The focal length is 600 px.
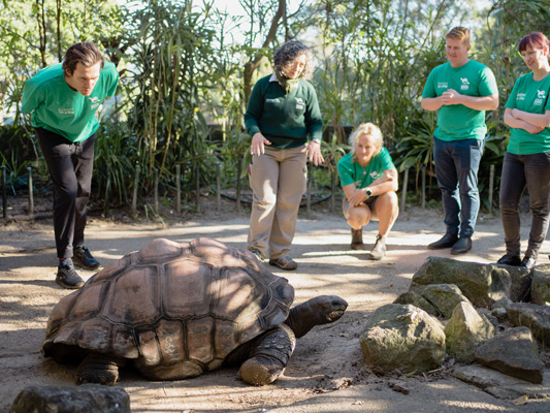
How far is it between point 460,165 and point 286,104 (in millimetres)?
1693

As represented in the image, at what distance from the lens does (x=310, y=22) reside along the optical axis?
905 cm

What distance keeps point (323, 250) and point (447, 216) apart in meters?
1.24

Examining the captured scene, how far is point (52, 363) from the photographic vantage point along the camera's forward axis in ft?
10.8

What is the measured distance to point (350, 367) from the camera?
10.4 feet

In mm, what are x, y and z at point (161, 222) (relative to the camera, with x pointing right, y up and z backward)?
(-1318, -186, -7036)

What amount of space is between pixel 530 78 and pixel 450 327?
2.36m

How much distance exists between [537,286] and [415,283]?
0.82 m

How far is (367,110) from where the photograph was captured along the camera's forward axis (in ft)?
29.7

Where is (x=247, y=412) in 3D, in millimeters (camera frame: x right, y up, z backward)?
(-123, -914, -2678)

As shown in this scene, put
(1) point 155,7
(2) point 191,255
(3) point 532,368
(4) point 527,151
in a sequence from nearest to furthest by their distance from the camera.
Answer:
(3) point 532,368, (2) point 191,255, (4) point 527,151, (1) point 155,7

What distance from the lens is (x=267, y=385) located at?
302cm

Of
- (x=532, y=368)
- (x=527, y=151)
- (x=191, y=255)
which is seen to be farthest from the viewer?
(x=527, y=151)

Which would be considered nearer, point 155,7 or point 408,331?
point 408,331

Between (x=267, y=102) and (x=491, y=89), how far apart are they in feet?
6.51

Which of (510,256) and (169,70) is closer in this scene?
(510,256)

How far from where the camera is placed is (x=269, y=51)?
26.4 feet

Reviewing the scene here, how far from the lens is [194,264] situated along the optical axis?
326cm

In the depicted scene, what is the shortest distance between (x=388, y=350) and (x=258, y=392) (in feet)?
2.26

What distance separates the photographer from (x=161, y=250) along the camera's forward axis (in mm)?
3336

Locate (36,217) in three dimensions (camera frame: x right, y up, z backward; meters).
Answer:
(-2.67, -0.12, -6.84)

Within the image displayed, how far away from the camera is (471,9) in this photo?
683 inches

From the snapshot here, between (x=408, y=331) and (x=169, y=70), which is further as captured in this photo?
(x=169, y=70)
